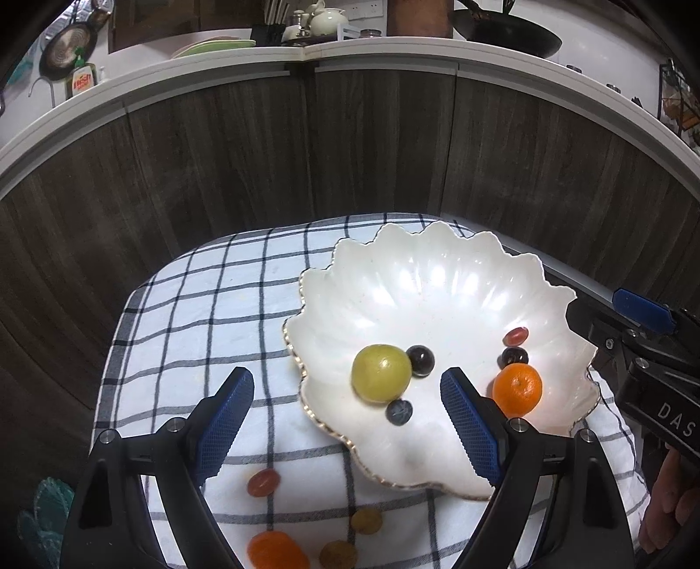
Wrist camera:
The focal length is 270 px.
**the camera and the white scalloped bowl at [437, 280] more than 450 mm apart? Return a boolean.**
false

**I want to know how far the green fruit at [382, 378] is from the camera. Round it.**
19 cm

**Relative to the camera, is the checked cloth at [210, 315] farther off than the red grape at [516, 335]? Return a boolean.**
true

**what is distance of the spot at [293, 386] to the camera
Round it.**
23 cm

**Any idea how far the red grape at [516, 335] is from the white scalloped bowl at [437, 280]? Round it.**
11 cm

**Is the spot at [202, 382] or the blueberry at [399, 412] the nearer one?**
the blueberry at [399, 412]

